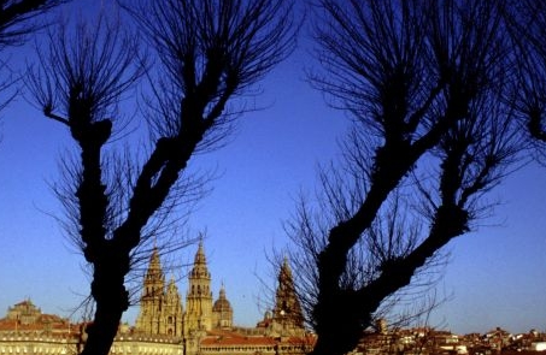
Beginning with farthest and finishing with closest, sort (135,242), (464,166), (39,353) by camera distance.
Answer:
(39,353), (464,166), (135,242)

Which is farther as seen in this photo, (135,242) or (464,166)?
(464,166)

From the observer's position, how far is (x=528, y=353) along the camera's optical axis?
197 ft

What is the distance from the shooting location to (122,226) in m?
6.89

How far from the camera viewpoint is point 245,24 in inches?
298

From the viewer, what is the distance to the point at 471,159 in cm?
827

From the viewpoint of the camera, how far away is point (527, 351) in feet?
201

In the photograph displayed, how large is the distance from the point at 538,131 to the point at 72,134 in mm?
6576

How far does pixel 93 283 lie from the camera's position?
264 inches

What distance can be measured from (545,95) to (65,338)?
75.8 metres

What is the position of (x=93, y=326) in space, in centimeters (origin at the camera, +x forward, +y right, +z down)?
(654, -205, 170)

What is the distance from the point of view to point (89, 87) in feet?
26.3

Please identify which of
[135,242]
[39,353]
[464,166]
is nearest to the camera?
[135,242]

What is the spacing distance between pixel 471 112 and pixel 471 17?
4.24 ft

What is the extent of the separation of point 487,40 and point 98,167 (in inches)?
207

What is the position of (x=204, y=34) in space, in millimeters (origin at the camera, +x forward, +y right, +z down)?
(7503, -897, -1867)

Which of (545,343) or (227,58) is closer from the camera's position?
(227,58)

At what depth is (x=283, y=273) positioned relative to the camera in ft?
32.8

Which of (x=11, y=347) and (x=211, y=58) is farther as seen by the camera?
(x=11, y=347)

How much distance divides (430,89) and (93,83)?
15.1 feet

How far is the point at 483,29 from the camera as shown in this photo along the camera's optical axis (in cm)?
751

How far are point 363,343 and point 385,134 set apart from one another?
4144 millimetres

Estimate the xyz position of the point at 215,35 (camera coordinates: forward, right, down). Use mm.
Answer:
(7525, -758, -1856)
